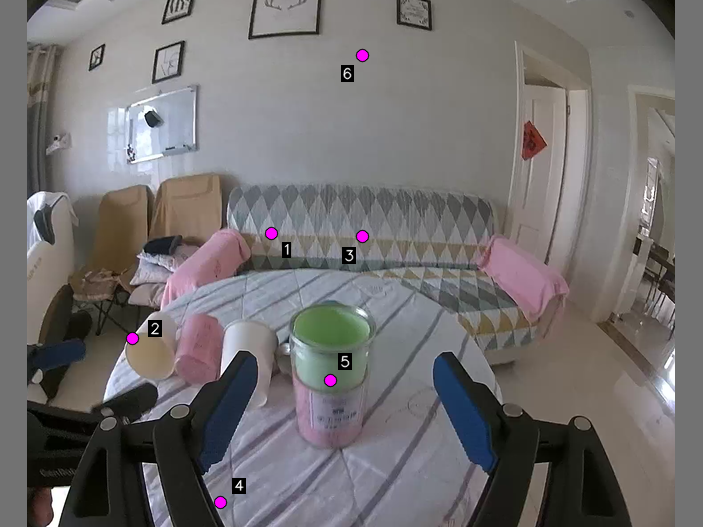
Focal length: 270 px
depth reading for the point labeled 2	24.5cm.
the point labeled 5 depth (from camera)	19.0cm.
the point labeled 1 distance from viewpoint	139.9cm.
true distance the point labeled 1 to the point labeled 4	133.8cm.
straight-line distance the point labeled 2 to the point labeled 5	25.5cm.
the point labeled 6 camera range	128.3cm.
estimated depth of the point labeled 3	145.7cm.
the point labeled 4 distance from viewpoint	14.7cm.
